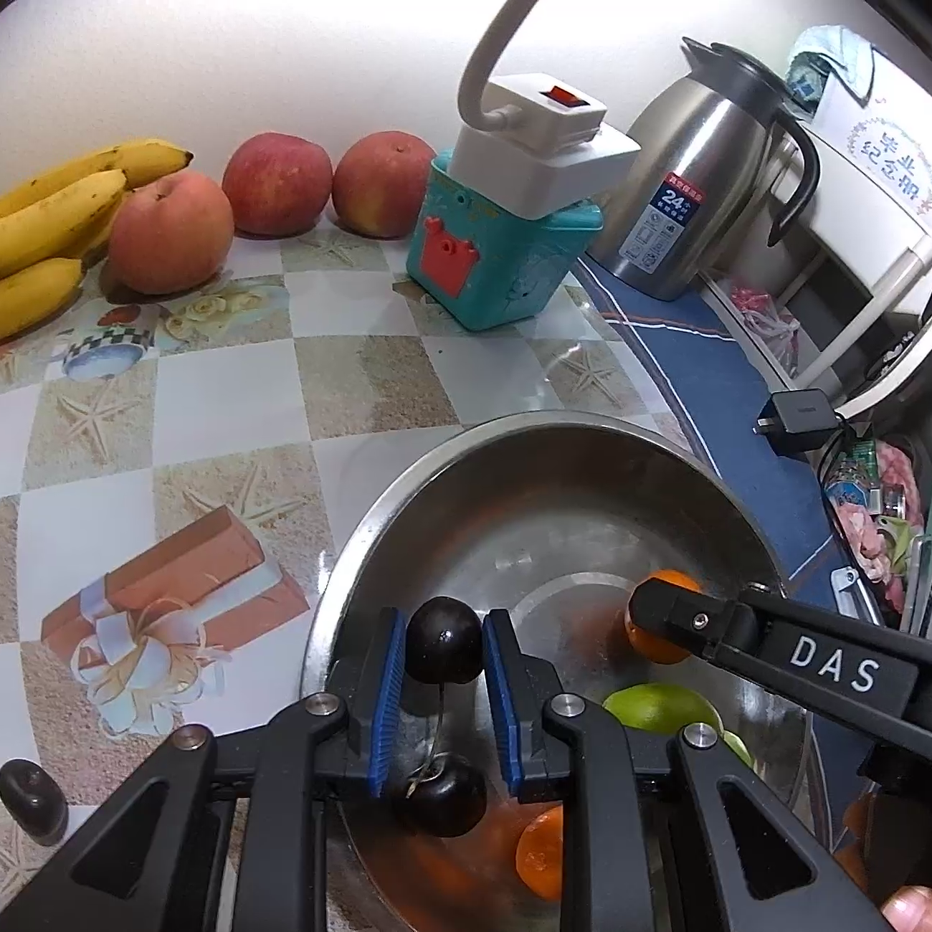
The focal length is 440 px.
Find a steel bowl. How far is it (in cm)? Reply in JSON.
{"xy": [431, 467], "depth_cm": 14.4}
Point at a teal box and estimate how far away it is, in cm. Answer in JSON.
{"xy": [495, 251], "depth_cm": 18.5}
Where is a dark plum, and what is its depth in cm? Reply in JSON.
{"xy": [444, 639], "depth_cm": 12.0}
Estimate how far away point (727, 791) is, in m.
0.050
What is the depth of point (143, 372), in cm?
16.2
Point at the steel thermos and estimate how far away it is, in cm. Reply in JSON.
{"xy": [704, 187], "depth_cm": 24.0}
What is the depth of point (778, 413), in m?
0.272
